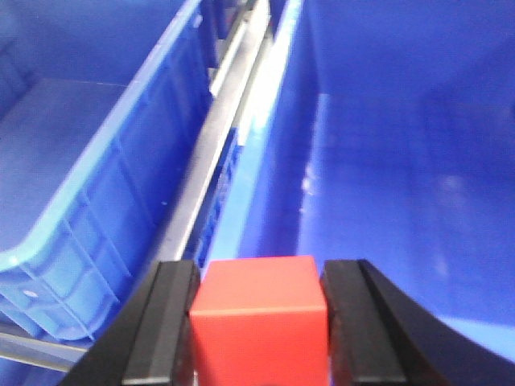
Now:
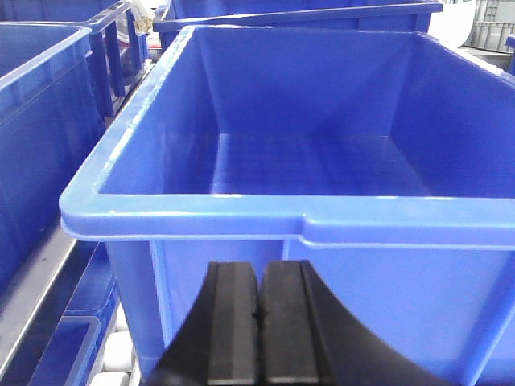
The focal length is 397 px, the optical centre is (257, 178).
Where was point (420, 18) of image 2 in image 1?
out of view
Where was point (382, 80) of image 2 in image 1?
[514, 48]
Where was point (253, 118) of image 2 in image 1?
[357, 79]
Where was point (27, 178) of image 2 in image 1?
[153, 165]
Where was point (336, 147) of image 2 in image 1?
[445, 119]
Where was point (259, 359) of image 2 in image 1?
on the gripper
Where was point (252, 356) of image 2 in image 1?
on the gripper
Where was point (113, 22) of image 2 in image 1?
out of view
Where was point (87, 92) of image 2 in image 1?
[196, 60]
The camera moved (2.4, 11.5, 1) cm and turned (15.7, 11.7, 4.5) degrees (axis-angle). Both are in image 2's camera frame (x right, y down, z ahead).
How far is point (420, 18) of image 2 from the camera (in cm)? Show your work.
In image 1: out of view, so can't triangulate
Estimated depth ≈ 65.7 cm
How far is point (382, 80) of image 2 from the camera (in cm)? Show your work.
In image 1: (514, 48)
Lens distortion: small
Without the rotation = (514, 48) rotated by (-15.7, -11.7, -4.5) degrees = (396, 154)
Parallax in y = 154 - 80 = 74 px
Pixels from centre = 154 - 178 = -24 px
Depth = (focal length · move down - pixels from centre · move ahead) / parallax = (397 · 11.5 - (-24) · 1) / 74 = (4565.5 - (-24)) / 74 = 4589.5 / 74 = 62.0 cm
